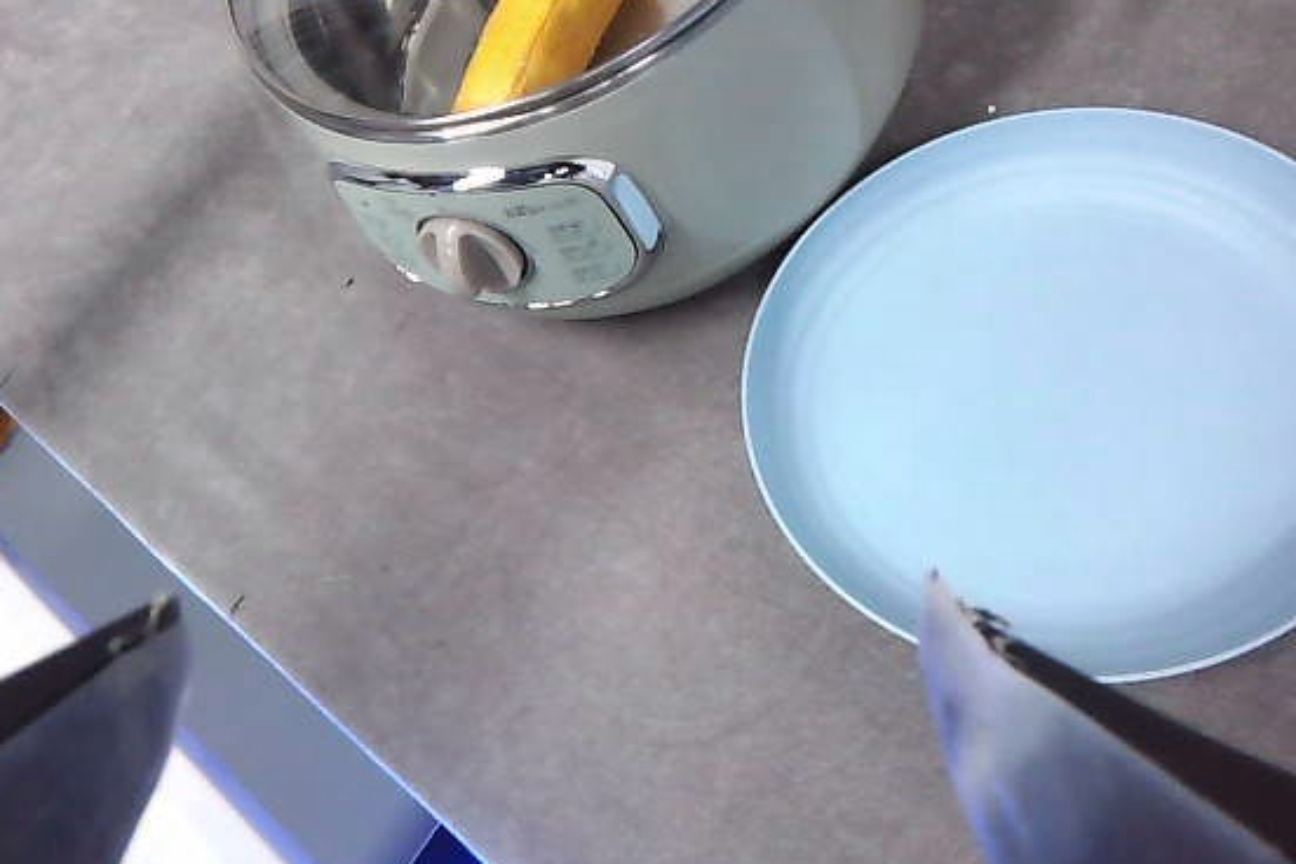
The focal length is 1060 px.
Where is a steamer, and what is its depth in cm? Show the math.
Pixel: (736, 144)
Edges: (266, 90), (900, 90)
Size in pixels = 900 - 266 = 634 px
True size ≈ 22.8 cm
Distance from the camera = focal length · true size / size in pixels = 1060 · 22.8 / 634 = 38.1 cm
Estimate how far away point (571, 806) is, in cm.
36.5
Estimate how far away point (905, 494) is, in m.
0.361
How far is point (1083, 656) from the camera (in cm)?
31.6
